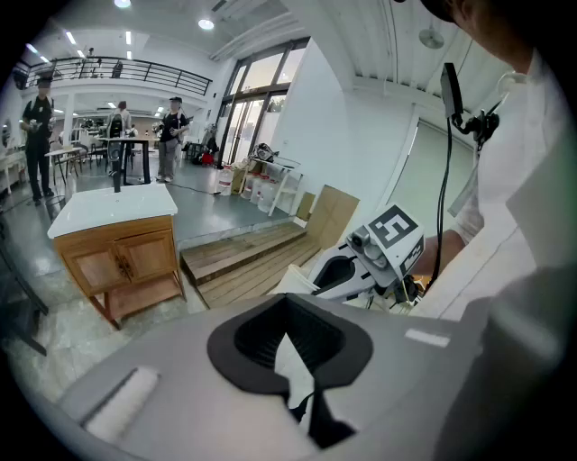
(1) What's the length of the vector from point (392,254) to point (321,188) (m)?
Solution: around 2.197 metres
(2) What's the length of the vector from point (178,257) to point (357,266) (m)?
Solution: around 1.324 metres
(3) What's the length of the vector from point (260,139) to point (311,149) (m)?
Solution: around 1.755 metres
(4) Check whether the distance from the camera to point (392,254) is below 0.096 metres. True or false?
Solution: false
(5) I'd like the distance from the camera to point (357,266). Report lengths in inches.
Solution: around 7.2 inches
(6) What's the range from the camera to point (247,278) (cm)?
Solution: around 110.7 centimetres
